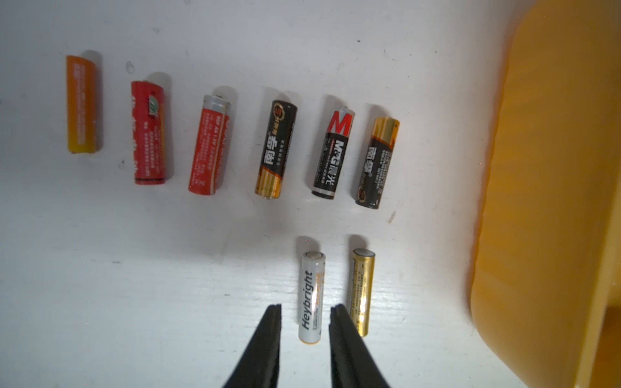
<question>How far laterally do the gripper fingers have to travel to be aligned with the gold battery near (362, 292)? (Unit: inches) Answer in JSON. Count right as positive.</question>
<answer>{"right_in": 1.3}</answer>
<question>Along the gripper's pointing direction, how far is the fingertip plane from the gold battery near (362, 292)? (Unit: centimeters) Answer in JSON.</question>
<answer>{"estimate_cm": 2.7}</answer>
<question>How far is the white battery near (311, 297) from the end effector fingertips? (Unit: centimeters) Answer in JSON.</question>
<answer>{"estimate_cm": 3.1}</answer>
